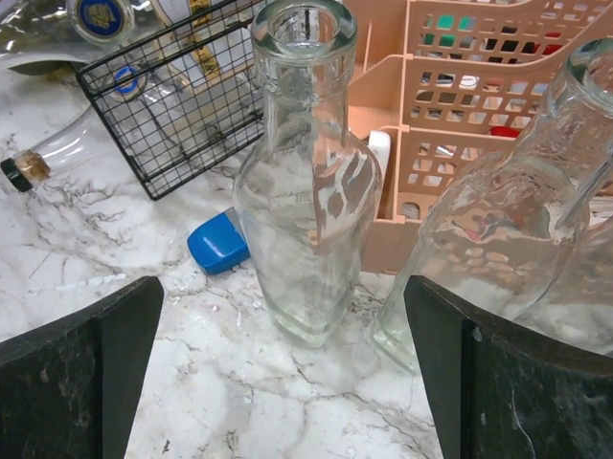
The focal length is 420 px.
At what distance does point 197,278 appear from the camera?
35.3cm

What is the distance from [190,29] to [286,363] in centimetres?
25.7

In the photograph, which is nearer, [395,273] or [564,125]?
[564,125]

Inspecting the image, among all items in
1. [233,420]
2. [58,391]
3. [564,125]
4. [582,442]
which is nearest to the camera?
[582,442]

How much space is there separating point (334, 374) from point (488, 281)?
0.179m

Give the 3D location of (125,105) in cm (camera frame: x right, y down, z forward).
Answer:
(-13.1, -9.0, 29.9)

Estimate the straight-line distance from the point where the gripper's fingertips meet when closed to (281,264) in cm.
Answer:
6.0

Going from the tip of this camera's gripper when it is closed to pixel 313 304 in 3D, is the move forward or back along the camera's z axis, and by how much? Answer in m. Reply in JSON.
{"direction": "forward", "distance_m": 0.105}

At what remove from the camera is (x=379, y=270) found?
13.71 inches

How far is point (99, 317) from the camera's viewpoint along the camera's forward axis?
0.101m

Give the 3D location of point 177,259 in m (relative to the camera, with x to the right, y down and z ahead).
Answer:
(-0.113, 0.026, 0.362)

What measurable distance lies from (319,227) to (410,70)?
0.241 metres

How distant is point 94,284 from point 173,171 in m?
0.128

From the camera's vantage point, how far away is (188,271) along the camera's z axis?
0.357 meters

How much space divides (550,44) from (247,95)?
0.302m

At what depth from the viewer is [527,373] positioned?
0.241 ft

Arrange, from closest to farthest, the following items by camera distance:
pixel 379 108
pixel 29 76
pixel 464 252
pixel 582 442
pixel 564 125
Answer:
1. pixel 582 442
2. pixel 564 125
3. pixel 464 252
4. pixel 379 108
5. pixel 29 76

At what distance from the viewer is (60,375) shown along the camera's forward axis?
8.4 cm

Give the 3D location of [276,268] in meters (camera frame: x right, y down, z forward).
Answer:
(-0.016, 0.020, 0.216)

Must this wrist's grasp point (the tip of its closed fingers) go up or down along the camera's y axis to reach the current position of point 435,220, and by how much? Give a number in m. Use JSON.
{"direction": "up", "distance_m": 0.024}

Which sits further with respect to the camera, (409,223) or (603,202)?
(603,202)

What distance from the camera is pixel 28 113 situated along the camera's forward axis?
1.462 feet

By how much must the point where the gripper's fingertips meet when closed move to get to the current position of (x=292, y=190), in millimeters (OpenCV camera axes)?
(2, -35, 17)

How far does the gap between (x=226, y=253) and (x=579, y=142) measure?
27.0 cm

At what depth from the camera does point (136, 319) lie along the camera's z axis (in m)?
0.124

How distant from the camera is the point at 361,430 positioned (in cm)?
29.7

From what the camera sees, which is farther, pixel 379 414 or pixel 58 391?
pixel 379 414
